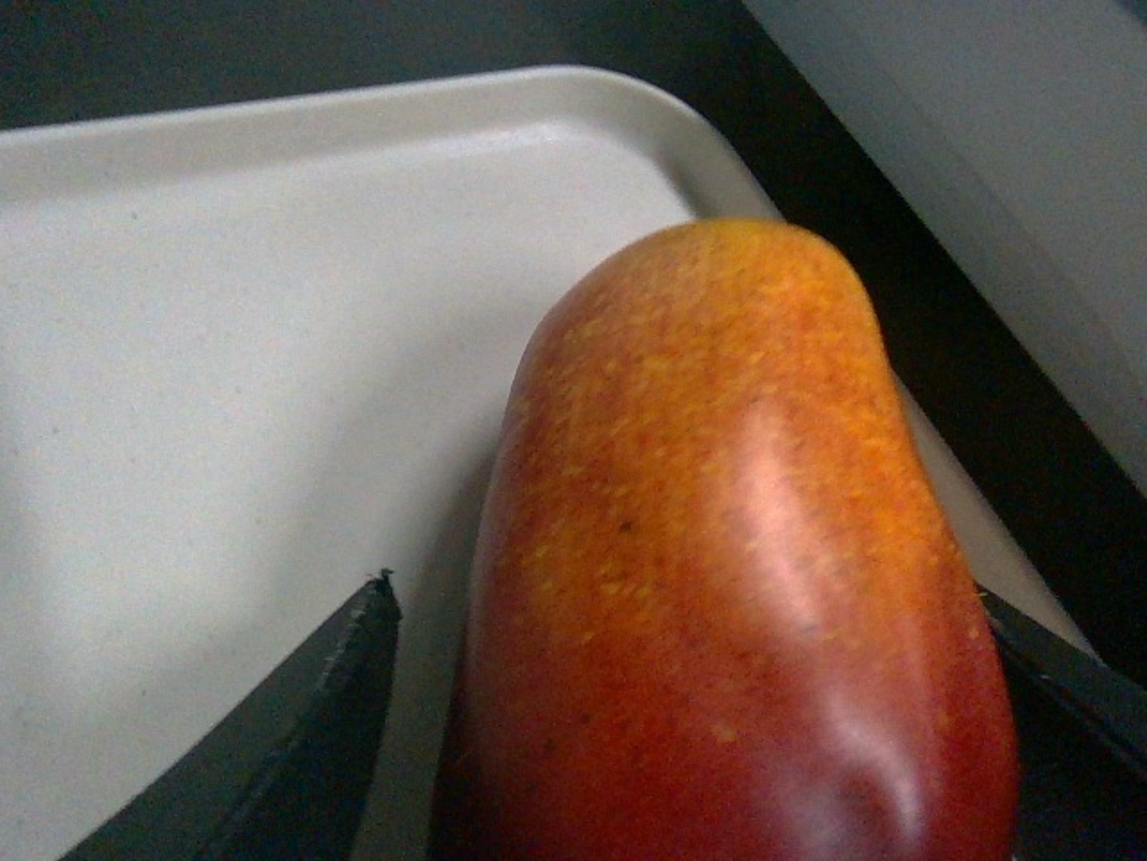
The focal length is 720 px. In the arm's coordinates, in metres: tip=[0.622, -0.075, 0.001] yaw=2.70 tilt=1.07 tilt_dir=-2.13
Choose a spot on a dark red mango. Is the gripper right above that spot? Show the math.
Dark red mango: pixel (737, 592)
Spot straight below the gripper: (652, 608)
Error right in the picture ≈ -0.002 m
Error up in the picture ≈ -0.011 m, ignoring height (the point only appears above the landing spot because of the viewpoint)
Picture right, in the arm's axes = (cos(yaw), sin(yaw)) = (cos(2.70), sin(2.70)) = (-0.904, 0.427)
Picture up, in the arm's axes = (-sin(yaw), cos(yaw)) = (-0.427, -0.904)
Move = error right * picture right + error up * picture up = -0.002 * (-0.904, 0.427) + (-0.011) * (-0.427, -0.904) = (0.007, 0.009) m
New position = tip + move = (0.622, -0.075) + (0.007, 0.009) = (0.629, -0.066) m
Distance to move = sqrt(0.007^2 + 0.009^2) = 0.011 m
Lined up (within 0.02 m)? 0.011 < 0.02, so yes
